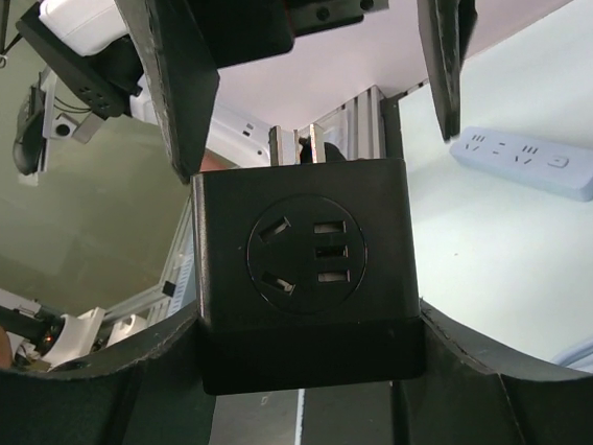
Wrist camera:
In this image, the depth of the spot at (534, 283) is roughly 377 mm.
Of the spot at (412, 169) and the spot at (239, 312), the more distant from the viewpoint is the spot at (412, 169).
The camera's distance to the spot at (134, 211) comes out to 1165 mm.
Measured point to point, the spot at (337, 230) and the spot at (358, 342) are 30 mm apart.
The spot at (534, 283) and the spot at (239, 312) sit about 359 mm from each other.
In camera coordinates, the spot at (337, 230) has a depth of 110 mm.
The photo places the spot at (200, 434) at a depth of 114 mm.
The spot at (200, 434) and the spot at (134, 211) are 1134 mm apart.
